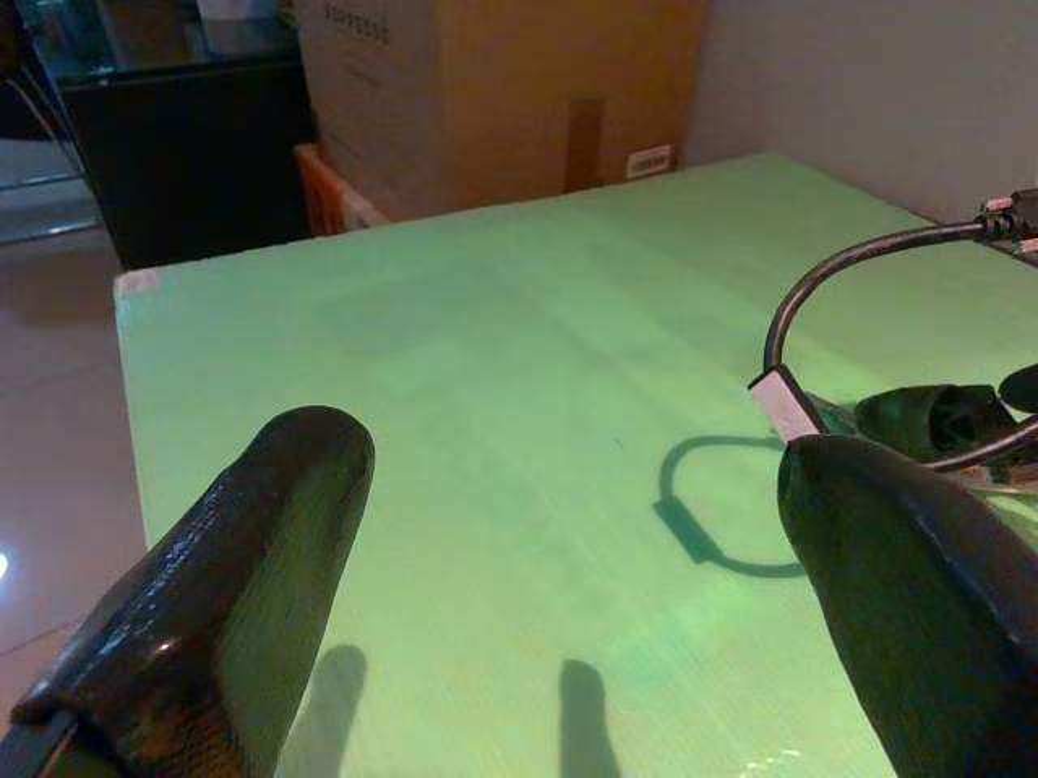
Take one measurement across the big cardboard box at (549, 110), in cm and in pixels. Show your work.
True size ≈ 42.3 cm
Endpoints: (315, 110), (685, 110)
Size in the image = 685 - 315 = 370 px
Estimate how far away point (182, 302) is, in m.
0.381
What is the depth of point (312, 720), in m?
0.198
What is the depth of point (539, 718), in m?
0.204
